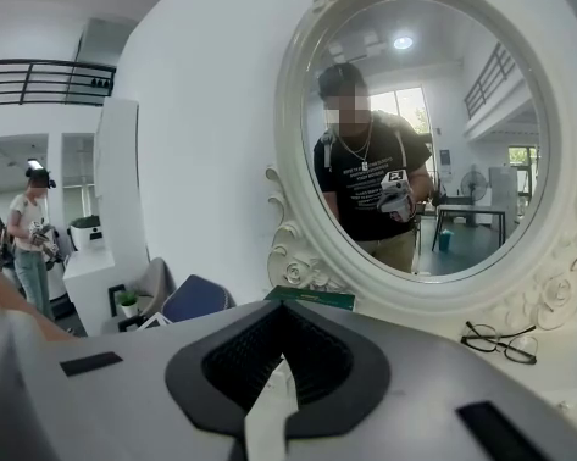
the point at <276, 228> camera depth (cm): 43.0
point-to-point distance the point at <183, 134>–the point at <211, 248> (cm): 44.0
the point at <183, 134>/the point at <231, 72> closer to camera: point at <231, 72>
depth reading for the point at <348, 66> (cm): 25.9
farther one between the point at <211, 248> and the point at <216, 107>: point at <211, 248>
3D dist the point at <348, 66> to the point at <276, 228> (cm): 37.7
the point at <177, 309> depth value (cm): 69.7
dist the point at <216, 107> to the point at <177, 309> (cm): 78.8
